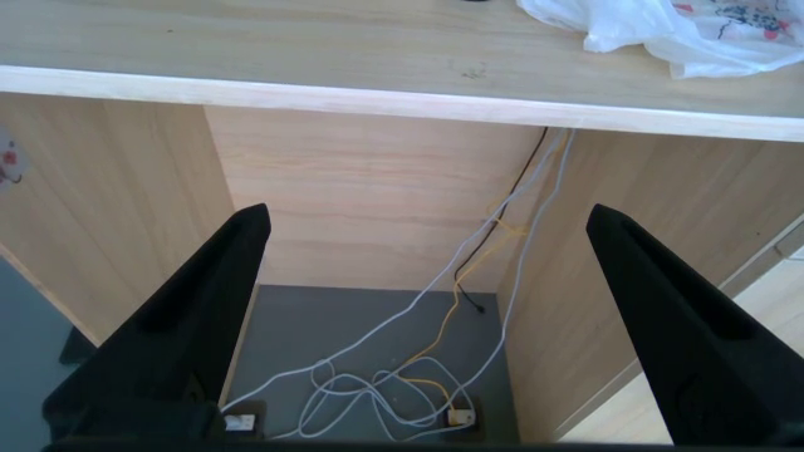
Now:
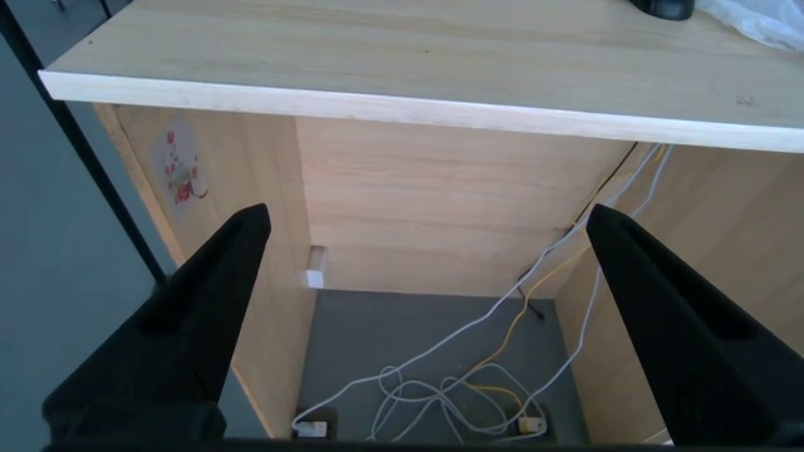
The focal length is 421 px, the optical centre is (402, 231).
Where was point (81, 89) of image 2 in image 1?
out of view
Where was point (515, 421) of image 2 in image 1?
[443, 413]
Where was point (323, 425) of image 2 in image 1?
[250, 418]
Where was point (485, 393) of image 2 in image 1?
[416, 386]
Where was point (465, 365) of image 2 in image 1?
[399, 358]
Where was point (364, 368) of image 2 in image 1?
[297, 361]
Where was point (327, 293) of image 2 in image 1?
[263, 288]
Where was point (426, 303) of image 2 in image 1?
[365, 297]
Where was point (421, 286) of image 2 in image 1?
[360, 280]
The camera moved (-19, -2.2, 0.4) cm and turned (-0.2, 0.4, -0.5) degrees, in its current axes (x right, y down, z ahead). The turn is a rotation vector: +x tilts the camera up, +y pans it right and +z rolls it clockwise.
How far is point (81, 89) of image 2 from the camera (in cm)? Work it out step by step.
Same point in image 1: out of view, so can't triangulate
Depth ~ 23.4 cm
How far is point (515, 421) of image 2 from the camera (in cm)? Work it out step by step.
Same point in image 1: (443, 413)
Lens distortion: small
Without the rotation = (443, 413) rotated by (0.2, -0.4, 0.5) degrees = (438, 411)
Parallax in x = 438 - 515 = -77 px
Pixels from centre = 438 - 402 = 36 px
Depth = (focal length * move right - pixels from centre * move ahead) / parallax = (421 * (-19) - 36 * 0.4) / (-77) = (-7999 - 14.4) / (-77) = -8013.4 / (-77) = 104.1 cm
